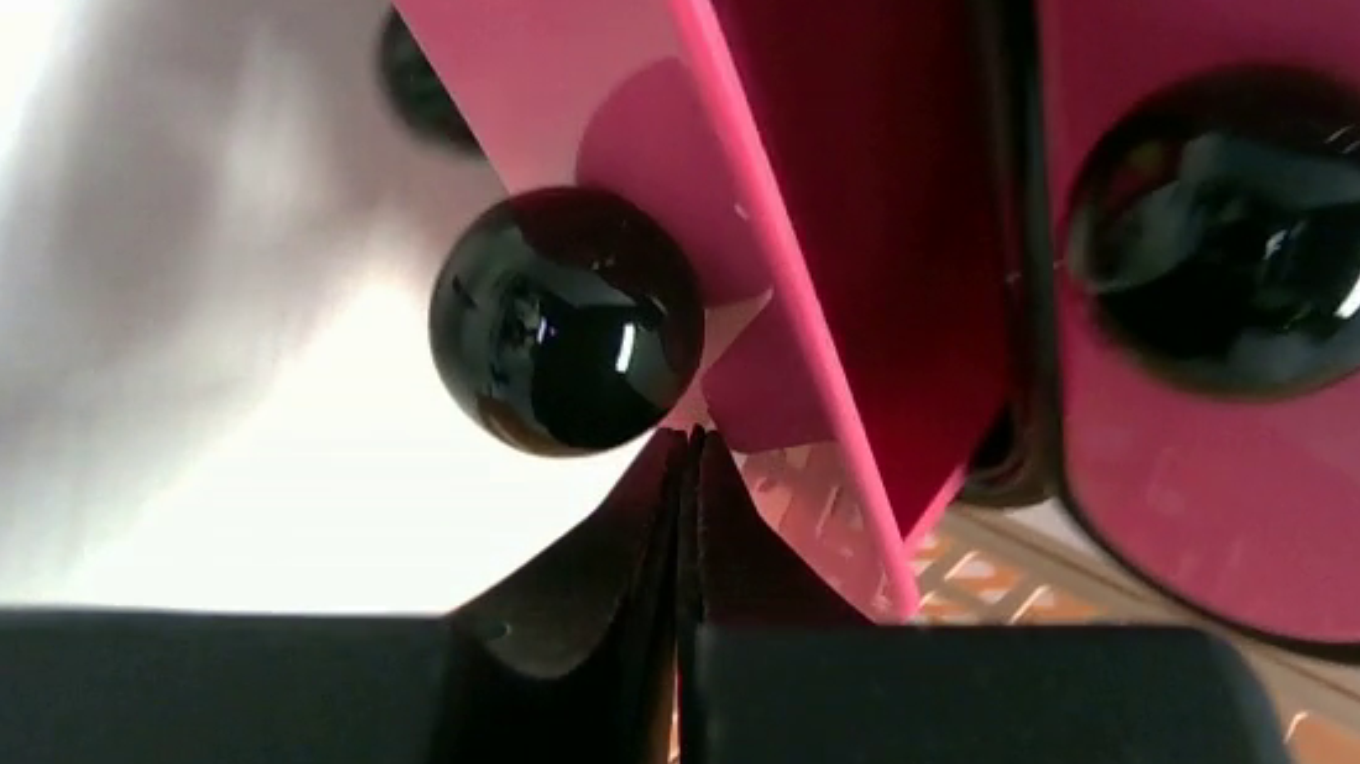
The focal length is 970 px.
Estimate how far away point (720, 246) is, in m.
0.112
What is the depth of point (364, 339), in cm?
19.5
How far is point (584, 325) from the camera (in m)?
0.103
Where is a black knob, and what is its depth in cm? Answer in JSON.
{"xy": [565, 302], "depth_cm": 10.3}
